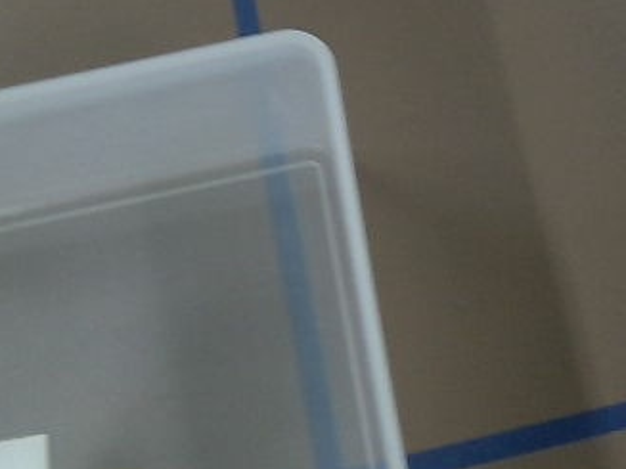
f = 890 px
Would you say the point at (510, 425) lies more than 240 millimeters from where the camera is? yes
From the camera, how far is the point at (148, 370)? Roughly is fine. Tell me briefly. Close to 363 millimeters.
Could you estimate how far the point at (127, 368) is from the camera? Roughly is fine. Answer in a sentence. Its depth is about 365 millimeters.
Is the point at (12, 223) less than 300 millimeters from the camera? no
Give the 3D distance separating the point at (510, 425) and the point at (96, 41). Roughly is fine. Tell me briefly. roughly 236 millimeters
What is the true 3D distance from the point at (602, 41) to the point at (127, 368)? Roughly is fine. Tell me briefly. roughly 236 millimeters
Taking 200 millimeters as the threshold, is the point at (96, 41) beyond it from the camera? yes
